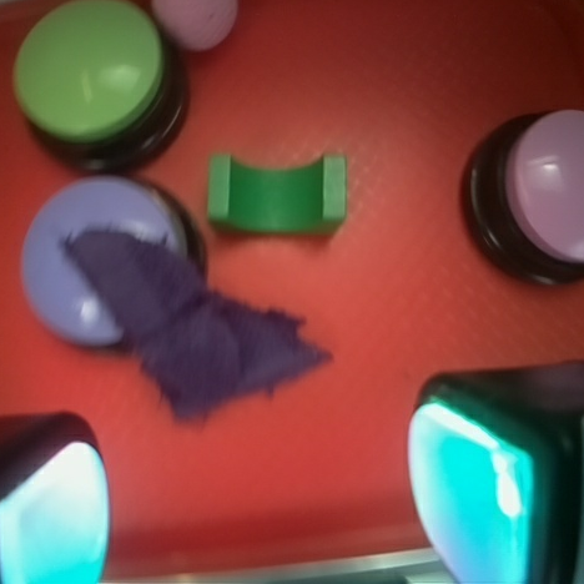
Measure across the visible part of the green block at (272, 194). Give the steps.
True size ≈ 6.1 cm
Opposite edges: (207, 194), (347, 194)
Apparent size = 347 - 207 = 140 px
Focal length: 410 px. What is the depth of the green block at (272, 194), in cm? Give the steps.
Depth = focal length · true size / apparent size = 410 · 6.1 / 140 = 17.9 cm
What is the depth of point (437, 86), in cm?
21.3
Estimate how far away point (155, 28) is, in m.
0.19
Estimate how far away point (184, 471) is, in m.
0.20
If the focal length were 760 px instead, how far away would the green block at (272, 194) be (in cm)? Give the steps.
Depth = focal length · true size / apparent size = 760 · 6.1 / 140 = 33.1 cm
